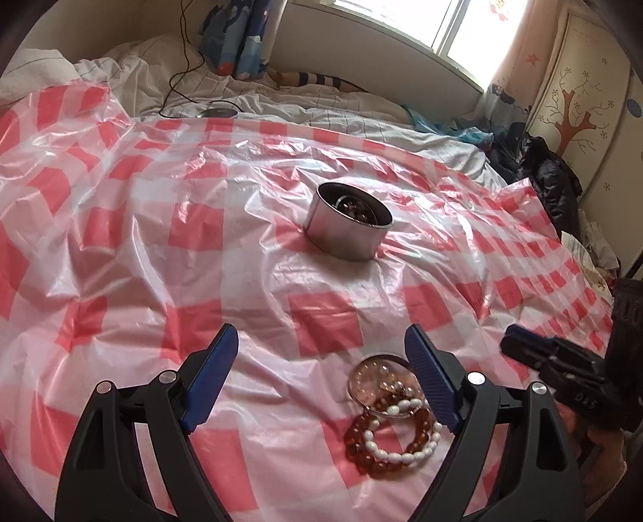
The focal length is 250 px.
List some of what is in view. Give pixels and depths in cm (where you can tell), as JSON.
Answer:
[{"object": "red-and-white checked plastic sheet", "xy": [161, 241], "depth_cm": 19.1}, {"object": "round metal tin", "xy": [348, 225], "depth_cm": 24.9}, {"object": "white bead bracelet", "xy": [396, 440]}, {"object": "amber bead bracelet", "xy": [362, 442]}, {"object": "clear lid", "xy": [378, 380]}]

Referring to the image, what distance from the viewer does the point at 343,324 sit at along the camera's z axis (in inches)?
8.04

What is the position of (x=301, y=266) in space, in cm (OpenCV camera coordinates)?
(-1.7, 0.5, 23.5)

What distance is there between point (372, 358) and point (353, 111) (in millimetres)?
814

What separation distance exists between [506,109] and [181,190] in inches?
59.21

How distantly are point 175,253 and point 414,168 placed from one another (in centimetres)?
54.4

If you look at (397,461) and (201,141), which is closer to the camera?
(397,461)

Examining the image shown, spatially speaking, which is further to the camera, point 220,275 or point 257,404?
point 220,275

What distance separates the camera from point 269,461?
0.361 ft

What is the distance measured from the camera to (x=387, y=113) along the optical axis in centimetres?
85.5

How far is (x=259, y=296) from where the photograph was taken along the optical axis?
19.8 centimetres

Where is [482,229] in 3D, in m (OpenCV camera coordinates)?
(0.341, -0.068, 0.436)

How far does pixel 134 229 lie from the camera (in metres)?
0.178

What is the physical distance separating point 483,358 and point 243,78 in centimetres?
92.8

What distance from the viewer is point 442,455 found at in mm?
133

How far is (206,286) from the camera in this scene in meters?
0.194

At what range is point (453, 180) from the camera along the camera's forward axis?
60.9 cm

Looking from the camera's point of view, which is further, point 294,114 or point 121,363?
point 294,114
